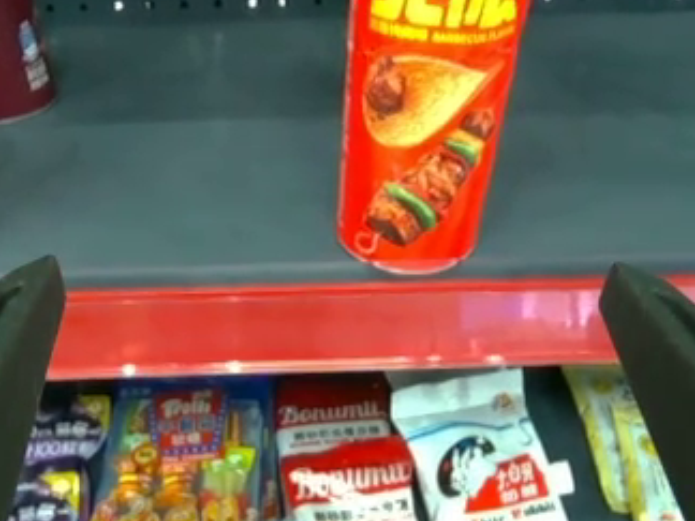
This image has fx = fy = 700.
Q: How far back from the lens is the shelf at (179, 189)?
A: 0.352 meters
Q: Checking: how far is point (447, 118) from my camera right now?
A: 0.264 meters
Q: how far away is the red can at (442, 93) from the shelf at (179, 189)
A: 0.154 meters
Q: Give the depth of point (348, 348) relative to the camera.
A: 0.306 meters
